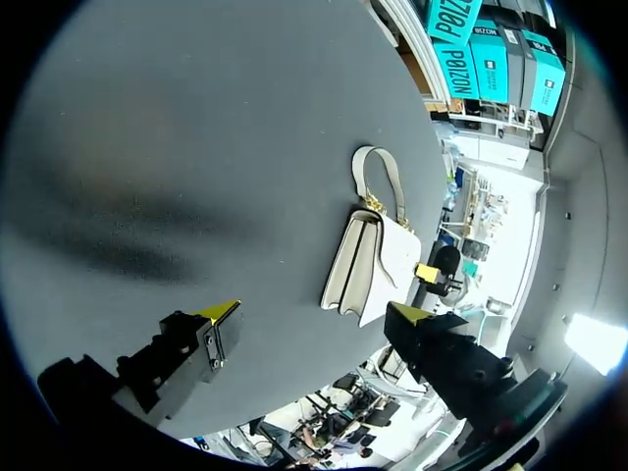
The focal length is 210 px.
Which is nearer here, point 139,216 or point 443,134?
point 139,216

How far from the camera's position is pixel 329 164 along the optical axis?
204 mm

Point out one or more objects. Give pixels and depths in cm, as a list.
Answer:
- bag (368, 259): 24.4 cm
- handle (394, 181): 31.0 cm

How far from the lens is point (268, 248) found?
0.179 meters

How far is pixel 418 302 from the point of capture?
1.035 meters

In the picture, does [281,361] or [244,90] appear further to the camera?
[281,361]

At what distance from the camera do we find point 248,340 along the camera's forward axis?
0.187m

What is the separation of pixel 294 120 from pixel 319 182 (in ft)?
0.216

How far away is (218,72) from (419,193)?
460 mm

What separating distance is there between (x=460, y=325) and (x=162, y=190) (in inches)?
6.83

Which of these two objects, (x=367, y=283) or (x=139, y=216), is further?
(x=367, y=283)

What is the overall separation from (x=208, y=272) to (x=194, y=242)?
0.087 feet

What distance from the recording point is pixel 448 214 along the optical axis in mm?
4254

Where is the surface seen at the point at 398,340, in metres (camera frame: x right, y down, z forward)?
(0.041, 0.052, 0.085)

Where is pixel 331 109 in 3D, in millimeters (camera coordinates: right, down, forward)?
(18, -126, 184)

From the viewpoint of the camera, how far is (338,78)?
0.177m

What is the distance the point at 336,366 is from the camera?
1.208 ft

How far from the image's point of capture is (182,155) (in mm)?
107
